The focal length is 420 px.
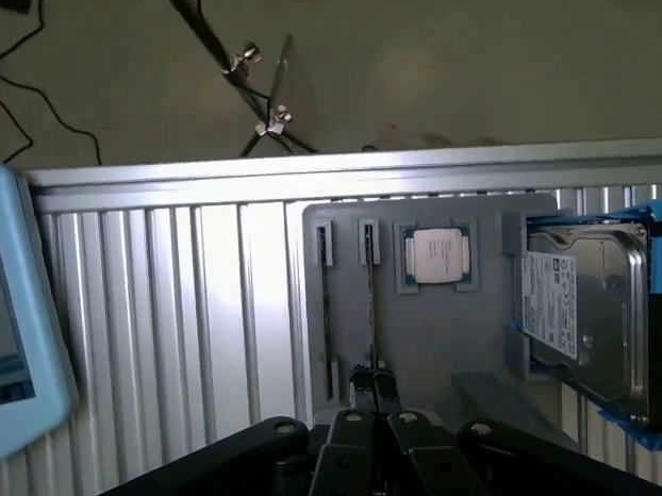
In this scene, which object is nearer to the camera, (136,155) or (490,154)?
(490,154)

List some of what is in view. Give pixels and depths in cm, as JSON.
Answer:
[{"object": "floor", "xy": [470, 80], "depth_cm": 119.1}]

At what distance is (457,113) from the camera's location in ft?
3.92

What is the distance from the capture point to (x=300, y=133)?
46.92 inches

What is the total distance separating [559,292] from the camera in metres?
0.26

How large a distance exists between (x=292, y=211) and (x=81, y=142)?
1.10 m

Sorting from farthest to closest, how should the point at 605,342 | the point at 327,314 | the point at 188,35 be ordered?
the point at 188,35, the point at 327,314, the point at 605,342

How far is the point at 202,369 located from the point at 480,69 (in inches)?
45.84

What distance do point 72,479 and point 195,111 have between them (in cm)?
102.4

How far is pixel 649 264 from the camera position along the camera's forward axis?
189 mm

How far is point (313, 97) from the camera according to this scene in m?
1.19

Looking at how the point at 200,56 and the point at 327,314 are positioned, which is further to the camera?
the point at 200,56

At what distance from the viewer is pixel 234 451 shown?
0.09m

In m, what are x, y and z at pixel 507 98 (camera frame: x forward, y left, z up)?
(1.190, -0.501, 0.425)

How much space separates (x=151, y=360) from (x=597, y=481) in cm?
34.7

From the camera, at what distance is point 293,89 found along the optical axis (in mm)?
1188

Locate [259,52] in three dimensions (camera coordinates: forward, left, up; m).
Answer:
(0.528, 0.090, 0.245)

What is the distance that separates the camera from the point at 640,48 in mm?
1176
